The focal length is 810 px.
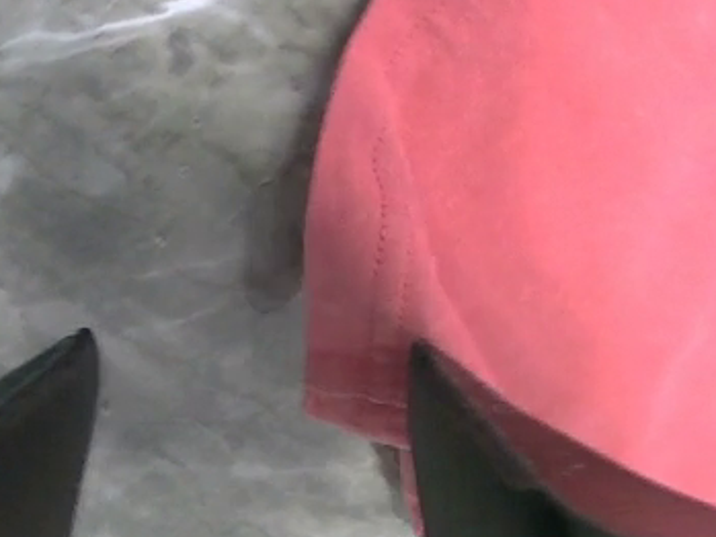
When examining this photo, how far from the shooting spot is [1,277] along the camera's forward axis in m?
0.156

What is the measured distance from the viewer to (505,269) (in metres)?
0.199

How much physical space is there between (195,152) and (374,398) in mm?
71

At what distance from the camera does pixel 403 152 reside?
172mm

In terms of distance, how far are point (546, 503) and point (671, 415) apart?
0.617ft

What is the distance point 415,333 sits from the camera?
18.6cm

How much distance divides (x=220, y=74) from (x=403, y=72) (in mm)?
38

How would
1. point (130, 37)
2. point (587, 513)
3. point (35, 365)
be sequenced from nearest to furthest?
point (587, 513)
point (35, 365)
point (130, 37)

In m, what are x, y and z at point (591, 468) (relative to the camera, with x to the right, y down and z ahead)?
(0.025, 0.022, 0.090)

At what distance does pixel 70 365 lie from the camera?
0.125 meters

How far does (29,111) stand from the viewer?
0.144 meters

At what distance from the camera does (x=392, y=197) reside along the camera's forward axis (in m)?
0.172

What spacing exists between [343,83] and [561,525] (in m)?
0.111

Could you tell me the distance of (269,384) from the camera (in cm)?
19.3

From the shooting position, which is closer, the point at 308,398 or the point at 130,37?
the point at 130,37

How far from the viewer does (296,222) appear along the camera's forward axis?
175 mm

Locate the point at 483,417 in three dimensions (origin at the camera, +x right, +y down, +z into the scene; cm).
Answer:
(1.6, 1.9, 10.6)

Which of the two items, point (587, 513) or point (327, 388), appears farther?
point (327, 388)

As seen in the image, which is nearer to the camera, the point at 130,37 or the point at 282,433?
the point at 130,37

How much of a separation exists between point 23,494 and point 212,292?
0.255ft

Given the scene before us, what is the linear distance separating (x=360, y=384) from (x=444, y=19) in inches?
3.23

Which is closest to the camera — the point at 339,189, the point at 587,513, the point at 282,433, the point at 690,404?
the point at 587,513

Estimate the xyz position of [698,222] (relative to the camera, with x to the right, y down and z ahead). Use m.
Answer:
(0.088, -0.012, 0.216)
